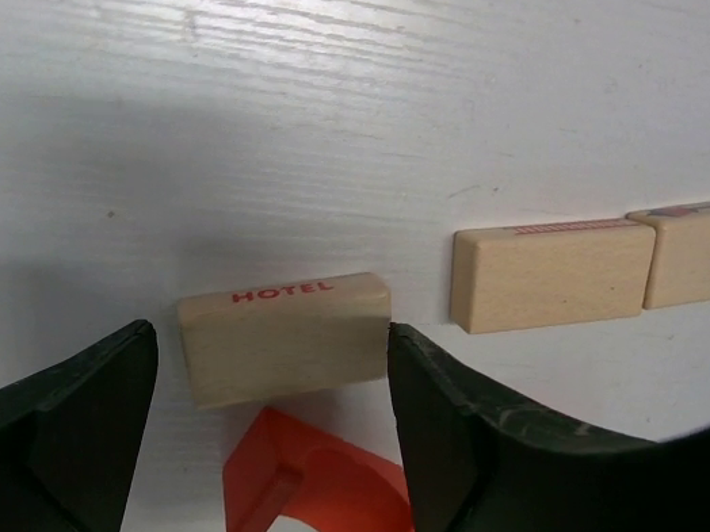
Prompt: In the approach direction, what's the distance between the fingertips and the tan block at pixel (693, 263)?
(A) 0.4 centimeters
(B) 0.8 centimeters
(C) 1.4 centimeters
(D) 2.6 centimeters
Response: D

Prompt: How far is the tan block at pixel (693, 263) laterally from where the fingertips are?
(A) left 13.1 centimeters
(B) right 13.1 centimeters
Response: B

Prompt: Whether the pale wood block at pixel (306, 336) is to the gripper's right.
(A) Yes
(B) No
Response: A

